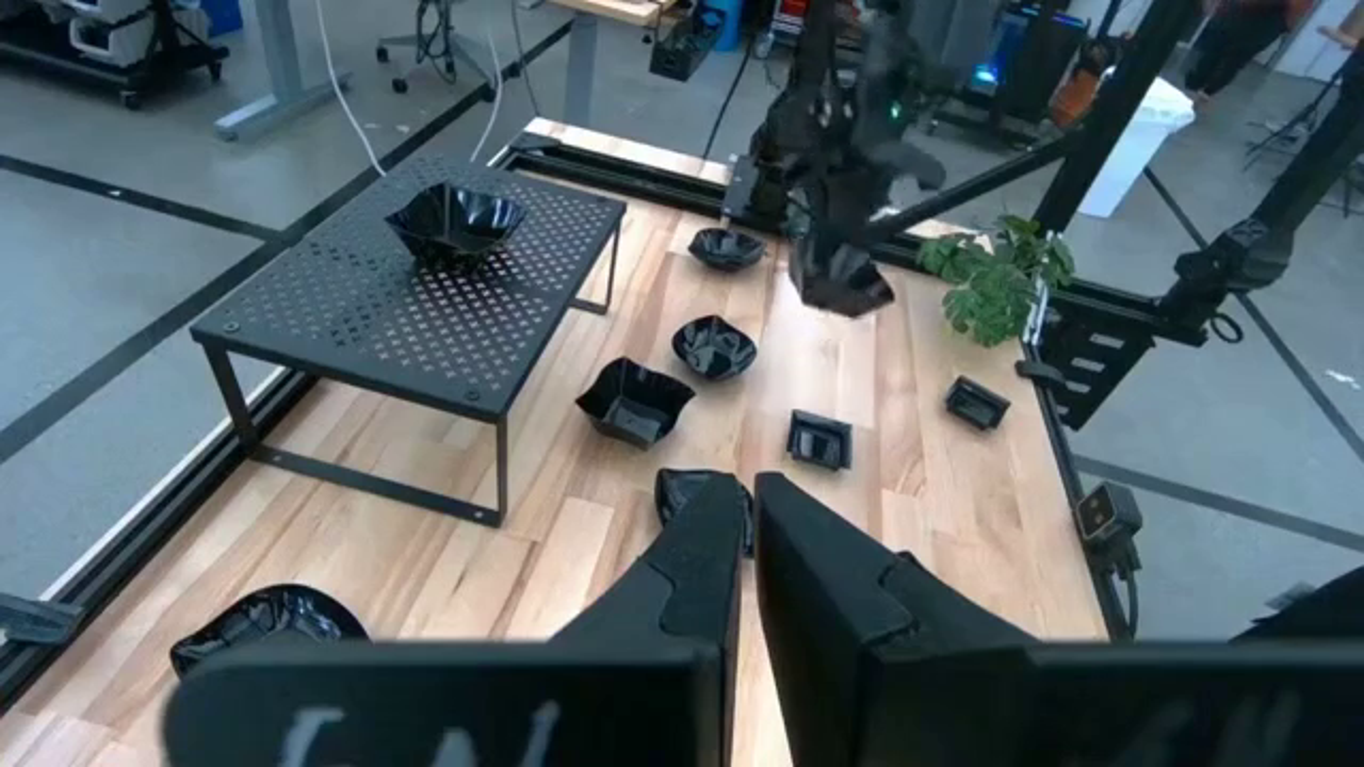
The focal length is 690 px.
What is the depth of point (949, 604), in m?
0.065
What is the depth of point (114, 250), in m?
1.928
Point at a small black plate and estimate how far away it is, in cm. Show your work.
Position in the image: (821, 435)
Opposite edges: (788, 432), (852, 450)
Apparent size = sqrt((852 - 788)^2 + (450 - 432)^2) = 66 px
Actual size: about 6.3 cm
Distance = focal length * actual size / apparent size = 690 * 6.3 / 66 = 65.9 cm
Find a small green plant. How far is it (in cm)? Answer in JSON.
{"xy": [992, 273], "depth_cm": 81.1}
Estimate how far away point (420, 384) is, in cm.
44.7
